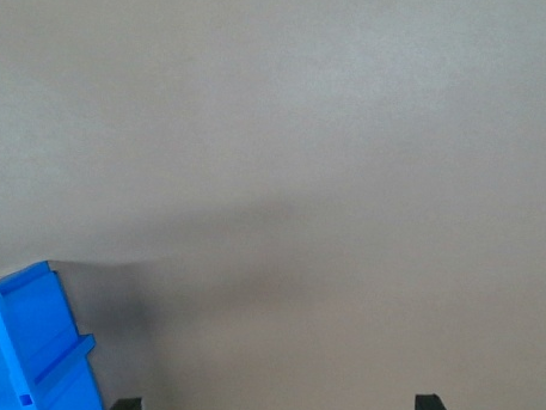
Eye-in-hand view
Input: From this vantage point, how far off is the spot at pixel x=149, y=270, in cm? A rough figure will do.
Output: 63 cm
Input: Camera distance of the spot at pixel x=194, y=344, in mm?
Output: 644 mm
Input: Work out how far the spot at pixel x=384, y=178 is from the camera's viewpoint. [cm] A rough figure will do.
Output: 58 cm
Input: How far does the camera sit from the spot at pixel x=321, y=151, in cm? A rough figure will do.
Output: 59 cm
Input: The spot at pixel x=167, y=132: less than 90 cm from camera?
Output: Yes
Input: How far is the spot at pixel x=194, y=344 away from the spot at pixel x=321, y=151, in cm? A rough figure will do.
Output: 32 cm
